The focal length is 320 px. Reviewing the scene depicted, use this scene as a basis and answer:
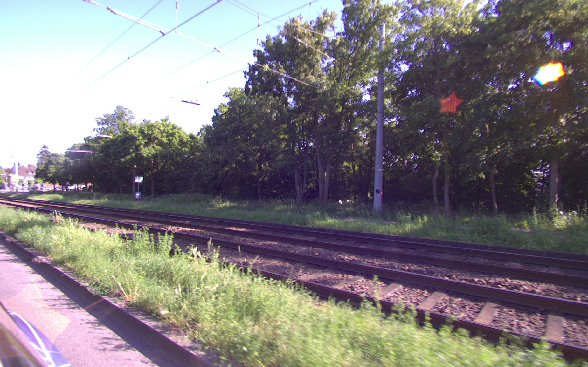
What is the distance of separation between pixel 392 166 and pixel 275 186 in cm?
1468

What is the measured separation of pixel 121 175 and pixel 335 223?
54.2 meters

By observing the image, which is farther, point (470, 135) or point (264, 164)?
point (264, 164)

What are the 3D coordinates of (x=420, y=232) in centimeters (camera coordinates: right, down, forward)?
(364, 137, 920)

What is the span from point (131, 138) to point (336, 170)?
30.0 metres

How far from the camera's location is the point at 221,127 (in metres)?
30.3

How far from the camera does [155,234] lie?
10745 millimetres

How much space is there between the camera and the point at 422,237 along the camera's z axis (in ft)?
29.6

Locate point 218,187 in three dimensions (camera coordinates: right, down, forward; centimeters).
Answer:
(-996, 53, 4147)

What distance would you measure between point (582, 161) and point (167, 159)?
1692 inches

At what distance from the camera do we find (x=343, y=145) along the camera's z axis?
22.2m

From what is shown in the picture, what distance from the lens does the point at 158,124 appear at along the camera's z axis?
4623 cm

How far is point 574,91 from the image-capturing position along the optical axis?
37.8ft

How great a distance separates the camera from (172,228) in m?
12.9

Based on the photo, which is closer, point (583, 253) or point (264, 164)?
point (583, 253)

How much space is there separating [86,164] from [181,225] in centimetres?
5604

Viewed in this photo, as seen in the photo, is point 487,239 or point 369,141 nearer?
point 487,239

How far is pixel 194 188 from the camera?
1680 inches

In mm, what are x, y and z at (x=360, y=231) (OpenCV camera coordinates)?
(2130, 1514, 10263)

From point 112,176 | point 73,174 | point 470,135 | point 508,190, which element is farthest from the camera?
point 73,174

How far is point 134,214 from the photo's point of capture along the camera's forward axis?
815 inches

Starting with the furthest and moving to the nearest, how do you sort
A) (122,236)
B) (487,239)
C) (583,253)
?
(122,236) → (487,239) → (583,253)

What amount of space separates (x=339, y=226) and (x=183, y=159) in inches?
1595
